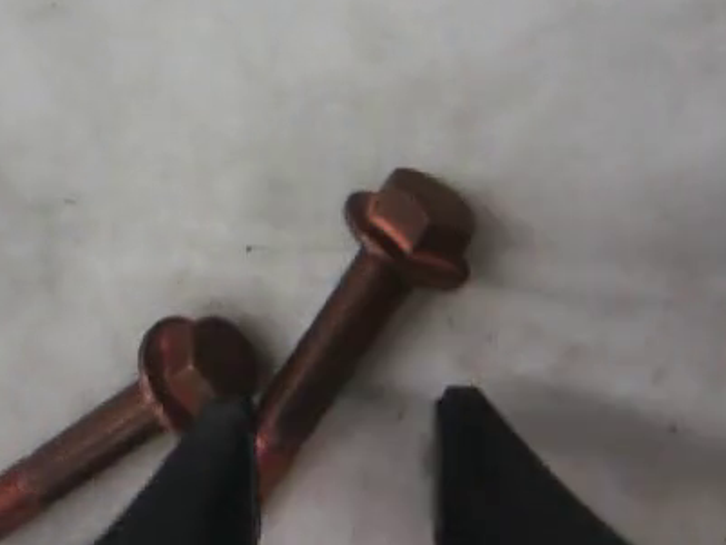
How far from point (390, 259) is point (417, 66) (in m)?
0.030

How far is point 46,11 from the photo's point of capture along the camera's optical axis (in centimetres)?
15.0

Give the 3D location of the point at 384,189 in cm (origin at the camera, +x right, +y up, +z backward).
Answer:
(0.3, 1.2, -13.3)

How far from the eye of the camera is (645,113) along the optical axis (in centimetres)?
12.7

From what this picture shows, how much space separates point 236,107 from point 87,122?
28mm

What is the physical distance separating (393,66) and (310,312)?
0.042m

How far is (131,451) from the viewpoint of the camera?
157 mm

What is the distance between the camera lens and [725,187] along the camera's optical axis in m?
0.126

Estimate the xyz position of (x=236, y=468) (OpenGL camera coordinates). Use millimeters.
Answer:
(-14, -22, -104)

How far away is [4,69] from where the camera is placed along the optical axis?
155mm

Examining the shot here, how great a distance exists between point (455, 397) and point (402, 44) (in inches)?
2.15

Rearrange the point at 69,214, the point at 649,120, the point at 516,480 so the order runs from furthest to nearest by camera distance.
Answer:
the point at 69,214
the point at 649,120
the point at 516,480

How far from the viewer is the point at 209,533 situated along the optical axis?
0.090 metres

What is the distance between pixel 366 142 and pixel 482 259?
0.026m

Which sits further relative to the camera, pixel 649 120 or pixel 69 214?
pixel 69 214

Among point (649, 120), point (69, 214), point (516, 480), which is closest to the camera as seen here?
point (516, 480)

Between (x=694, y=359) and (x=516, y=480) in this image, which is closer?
(x=516, y=480)

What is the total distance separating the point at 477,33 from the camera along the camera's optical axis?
0.131m

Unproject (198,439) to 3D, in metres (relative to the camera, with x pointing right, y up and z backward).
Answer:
(-0.019, -0.019, -0.104)

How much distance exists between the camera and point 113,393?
161mm

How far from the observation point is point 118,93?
5.88 inches

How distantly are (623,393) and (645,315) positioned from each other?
0.012 metres
